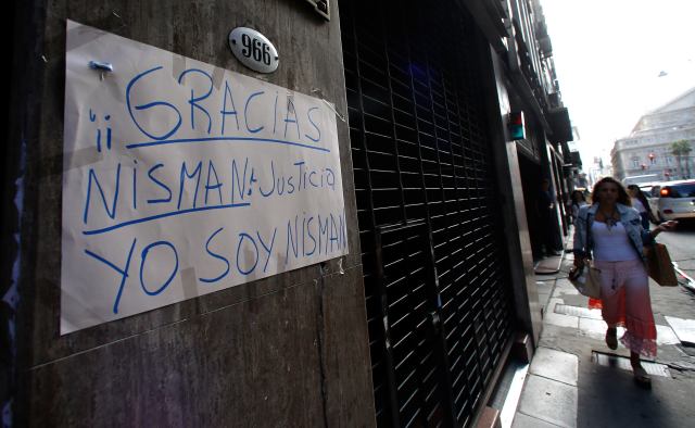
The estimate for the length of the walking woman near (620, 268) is 5.0 feet.
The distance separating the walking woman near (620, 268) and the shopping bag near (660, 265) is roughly 0.8 feet.
